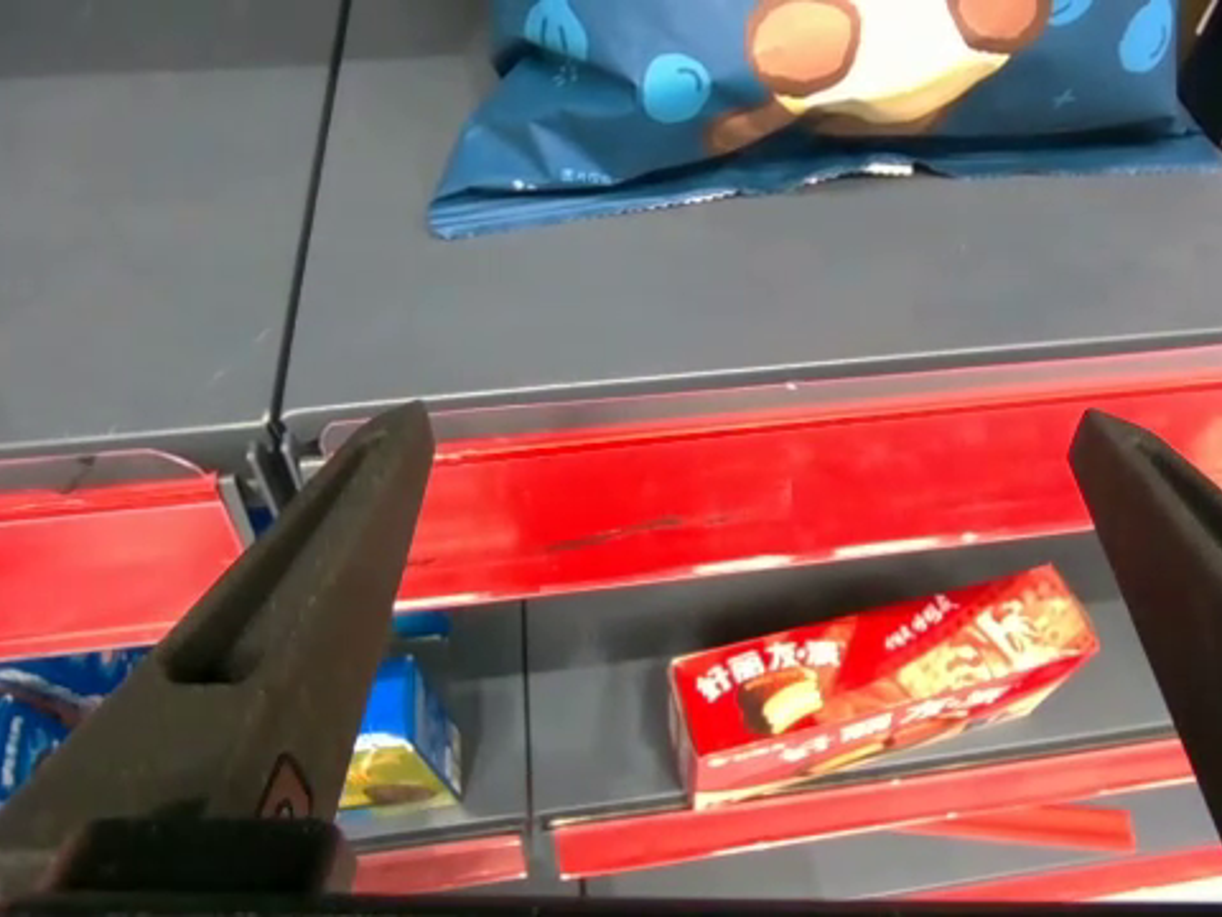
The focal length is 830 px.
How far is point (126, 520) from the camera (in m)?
0.170
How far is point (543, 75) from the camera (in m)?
0.196
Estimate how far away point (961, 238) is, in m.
0.208
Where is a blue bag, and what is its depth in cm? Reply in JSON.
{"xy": [831, 77], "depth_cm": 17.9}
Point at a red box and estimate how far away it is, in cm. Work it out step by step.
Position in the image: (894, 671)
Edge pixels: (687, 734), (1092, 632)
Size in pixels = sqrt((1092 - 687)^2 + (734 - 632)^2) = 418 px
Real size: about 23.7 cm
Depth = focal length * real size / size in pixels = 830 * 23.7 / 418 = 47.1 cm
